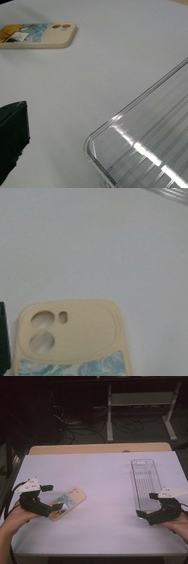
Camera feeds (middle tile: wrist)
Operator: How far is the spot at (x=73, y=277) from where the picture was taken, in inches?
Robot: approx. 11.1 inches
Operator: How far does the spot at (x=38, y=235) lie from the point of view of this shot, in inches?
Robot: approx. 12.9 inches
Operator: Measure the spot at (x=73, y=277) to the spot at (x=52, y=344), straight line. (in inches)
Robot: approx. 3.2 inches
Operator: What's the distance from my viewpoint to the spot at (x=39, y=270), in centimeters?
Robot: approx. 28.7 centimeters
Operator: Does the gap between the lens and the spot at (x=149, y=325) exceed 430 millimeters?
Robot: no
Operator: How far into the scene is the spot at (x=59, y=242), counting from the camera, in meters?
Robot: approx. 0.319 meters
